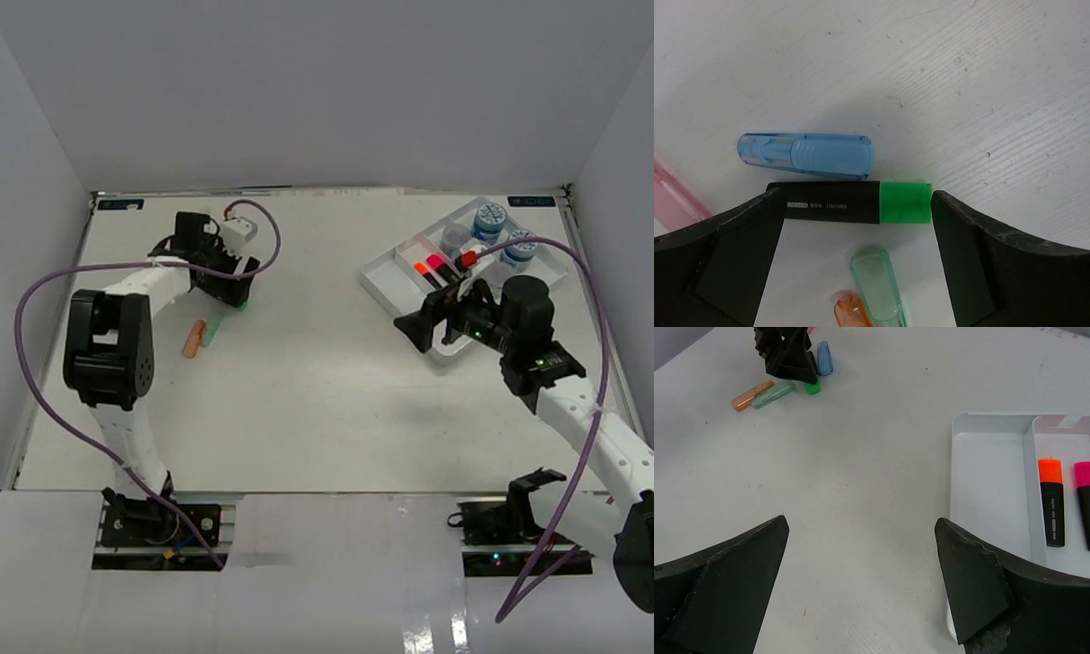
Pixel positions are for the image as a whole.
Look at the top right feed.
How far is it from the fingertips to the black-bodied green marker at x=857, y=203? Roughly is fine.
13 mm.

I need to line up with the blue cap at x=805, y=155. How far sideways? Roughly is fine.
Left 32 mm.

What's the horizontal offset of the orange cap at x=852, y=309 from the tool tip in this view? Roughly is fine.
Left 5 mm.

